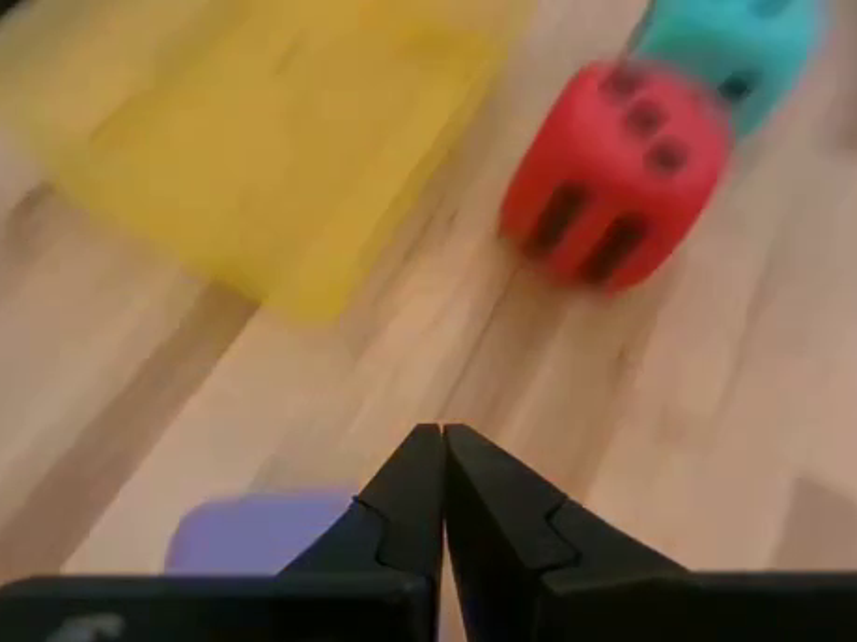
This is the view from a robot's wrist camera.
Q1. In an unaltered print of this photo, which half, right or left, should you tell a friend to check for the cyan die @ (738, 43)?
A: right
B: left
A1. A

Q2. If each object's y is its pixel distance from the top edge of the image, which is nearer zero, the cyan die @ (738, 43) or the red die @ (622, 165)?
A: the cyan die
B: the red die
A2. A

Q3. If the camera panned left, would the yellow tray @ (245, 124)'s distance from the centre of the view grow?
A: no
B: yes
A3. A

